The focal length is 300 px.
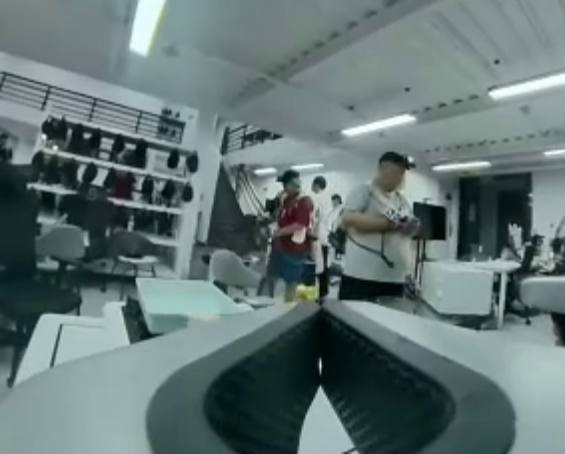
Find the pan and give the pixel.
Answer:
[174,297]

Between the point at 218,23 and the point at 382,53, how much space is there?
5.744 feet

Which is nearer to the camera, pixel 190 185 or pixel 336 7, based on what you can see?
pixel 336 7

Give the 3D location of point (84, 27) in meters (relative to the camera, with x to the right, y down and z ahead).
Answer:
(-2.435, -2.202, 2.759)

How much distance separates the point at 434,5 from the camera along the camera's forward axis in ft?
5.412

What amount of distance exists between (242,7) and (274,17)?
0.319 metres

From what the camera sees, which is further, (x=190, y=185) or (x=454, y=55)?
(x=190, y=185)

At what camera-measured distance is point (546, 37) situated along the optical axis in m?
1.790

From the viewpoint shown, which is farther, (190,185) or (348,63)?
(190,185)

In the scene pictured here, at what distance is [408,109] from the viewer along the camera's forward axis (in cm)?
394.3

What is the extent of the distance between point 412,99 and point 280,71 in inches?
73.19

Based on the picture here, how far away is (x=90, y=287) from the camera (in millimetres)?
3287

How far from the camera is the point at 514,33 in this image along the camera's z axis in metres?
1.885

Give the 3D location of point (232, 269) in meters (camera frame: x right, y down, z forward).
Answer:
(-0.403, 0.344, 2.496)

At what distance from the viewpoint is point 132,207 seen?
363.2cm

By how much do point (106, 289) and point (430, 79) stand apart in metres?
4.517

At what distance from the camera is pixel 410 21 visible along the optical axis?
6.233 feet

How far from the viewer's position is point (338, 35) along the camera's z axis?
2.529 metres
